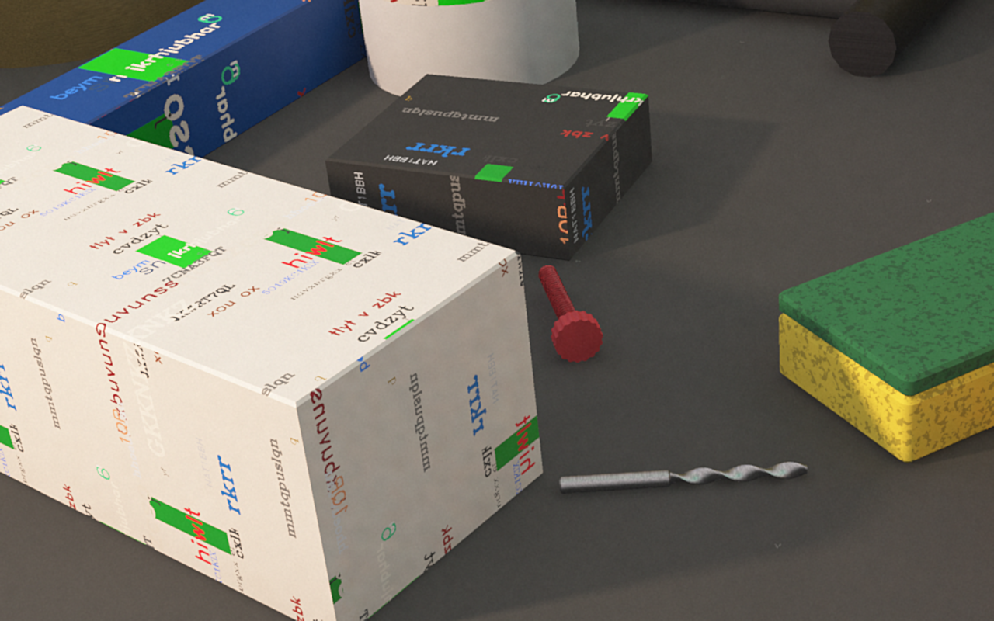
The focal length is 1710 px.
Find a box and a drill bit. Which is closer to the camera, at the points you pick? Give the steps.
Box: pixel (498, 160), depth ≈ 56.1 cm
Drill bit: pixel (671, 478), depth ≈ 44.2 cm
Compare the depths: 44.2 < 56.1
Answer: drill bit
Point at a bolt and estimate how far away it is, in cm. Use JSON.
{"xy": [572, 324], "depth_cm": 49.4}
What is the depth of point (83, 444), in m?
0.440
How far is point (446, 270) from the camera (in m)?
0.414
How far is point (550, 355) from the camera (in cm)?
50.5
